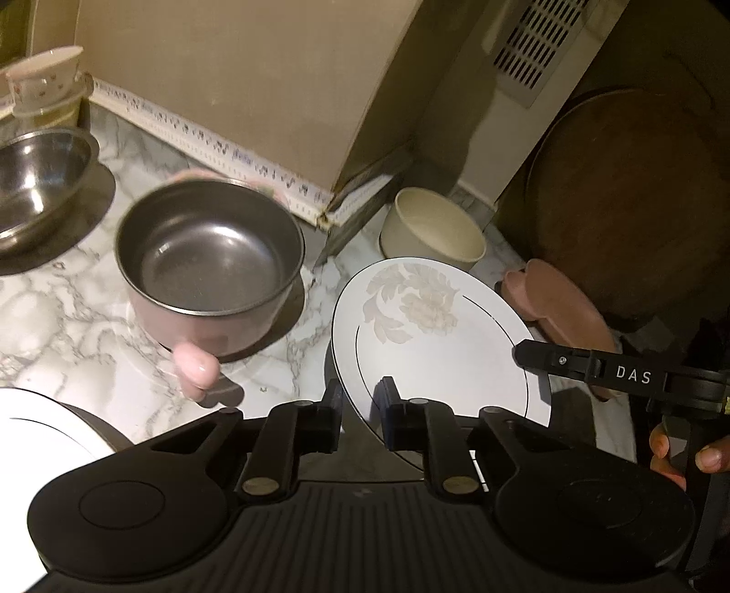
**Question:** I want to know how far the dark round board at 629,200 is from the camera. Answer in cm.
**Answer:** 35.1

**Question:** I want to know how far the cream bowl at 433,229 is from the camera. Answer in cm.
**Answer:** 41.5

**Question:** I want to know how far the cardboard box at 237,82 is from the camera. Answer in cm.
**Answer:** 23.4

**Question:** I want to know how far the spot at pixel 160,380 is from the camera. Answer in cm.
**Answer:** 20.2

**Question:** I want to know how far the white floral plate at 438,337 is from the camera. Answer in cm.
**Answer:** 21.1

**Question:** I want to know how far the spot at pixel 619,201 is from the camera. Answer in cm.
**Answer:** 36.1

